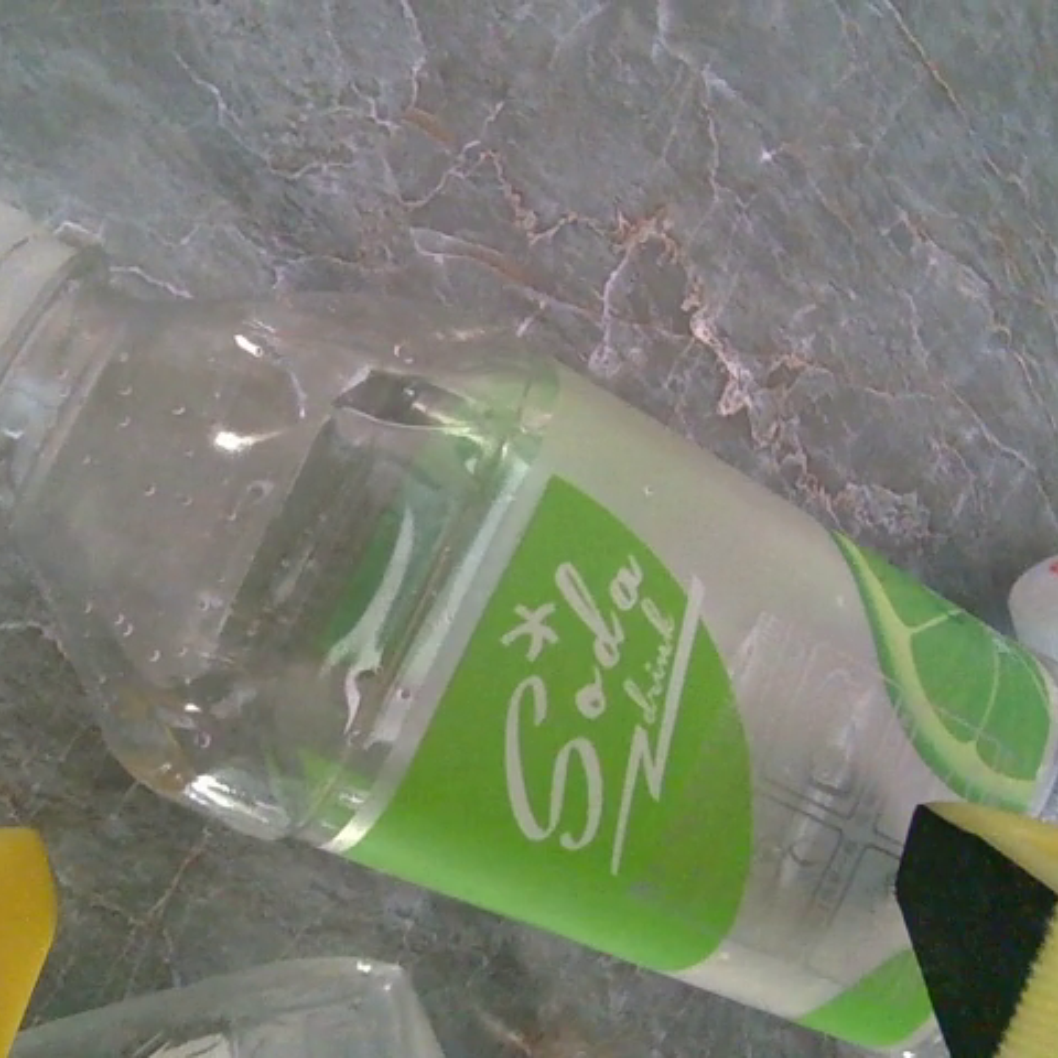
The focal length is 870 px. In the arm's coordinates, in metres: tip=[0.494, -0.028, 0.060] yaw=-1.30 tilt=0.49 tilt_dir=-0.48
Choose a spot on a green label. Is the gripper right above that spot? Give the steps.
Green label: at (583, 739)
Going straight down, the gripper lands at: (471, 851)
Offset right in the image ≈ 0.007 m
Offset up in the image ≈ 0.016 m
Image right, in the arm's axes = (cos(yaw), sin(yaw)) = (cos(-1.30), sin(-1.30)) = (0.267, -0.964)
Image up, in the arm's axes = (-sin(yaw), cos(yaw)) = (0.964, 0.267)
Move = offset right * image right + offset up * image up = 0.007 * (0.267, -0.964) + 0.016 * (0.964, 0.267) = (0.017, -0.002) m
New position = tip + move = (0.494, -0.028) + (0.017, -0.002) = (0.511, -0.030) m
Distance to move = sqrt(0.017^2 + (-0.002)^2) = 0.017 m
Lined up (within 0.02 m)? 0.017 < 0.02, so yes
